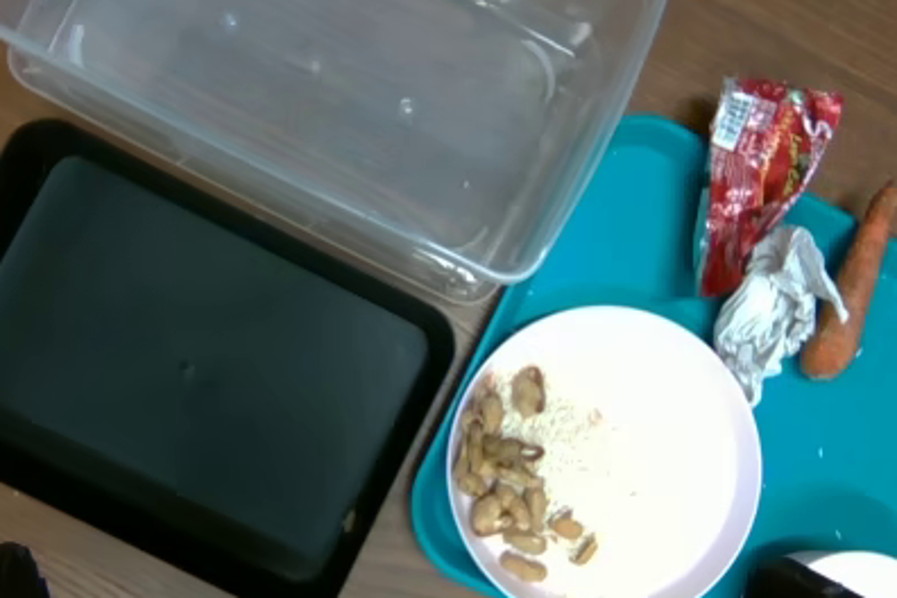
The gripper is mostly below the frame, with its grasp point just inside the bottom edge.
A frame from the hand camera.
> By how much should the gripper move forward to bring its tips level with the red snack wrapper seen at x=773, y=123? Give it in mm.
364 millimetres.
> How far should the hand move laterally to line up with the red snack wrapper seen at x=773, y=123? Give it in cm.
From here, 22 centimetres to the right.
